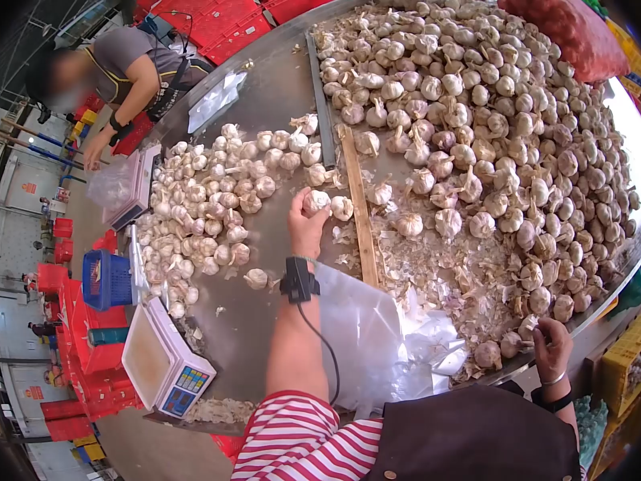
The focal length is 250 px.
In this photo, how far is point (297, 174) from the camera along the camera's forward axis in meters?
0.587

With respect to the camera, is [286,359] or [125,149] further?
[125,149]

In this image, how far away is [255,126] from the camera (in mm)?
671

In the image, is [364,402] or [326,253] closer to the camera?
[364,402]

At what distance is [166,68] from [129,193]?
18.79 inches

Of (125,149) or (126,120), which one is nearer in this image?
(126,120)

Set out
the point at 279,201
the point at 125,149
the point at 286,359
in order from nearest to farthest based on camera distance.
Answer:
1. the point at 286,359
2. the point at 279,201
3. the point at 125,149

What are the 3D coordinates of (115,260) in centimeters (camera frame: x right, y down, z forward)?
(-76.1, 7.1, 67.5)

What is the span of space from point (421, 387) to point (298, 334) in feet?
0.887

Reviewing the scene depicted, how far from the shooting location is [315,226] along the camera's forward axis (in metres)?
0.437

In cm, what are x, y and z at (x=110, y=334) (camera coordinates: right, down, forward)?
(-78.7, 35.2, 61.6)

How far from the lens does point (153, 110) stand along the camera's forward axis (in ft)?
2.409

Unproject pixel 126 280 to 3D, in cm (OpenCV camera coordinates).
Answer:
(-74.4, 15.3, 71.7)

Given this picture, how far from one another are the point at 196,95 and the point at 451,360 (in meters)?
1.197

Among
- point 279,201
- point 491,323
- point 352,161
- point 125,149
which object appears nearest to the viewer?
point 491,323

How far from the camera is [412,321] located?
40.4cm

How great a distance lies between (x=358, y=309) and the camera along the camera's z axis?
0.443 m

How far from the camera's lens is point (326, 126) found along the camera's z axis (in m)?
0.541

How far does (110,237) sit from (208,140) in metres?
1.322

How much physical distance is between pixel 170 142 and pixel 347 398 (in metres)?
1.157

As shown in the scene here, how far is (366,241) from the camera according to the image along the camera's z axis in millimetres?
480

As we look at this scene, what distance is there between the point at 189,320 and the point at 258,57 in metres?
0.966

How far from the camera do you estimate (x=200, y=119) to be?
2.505 ft
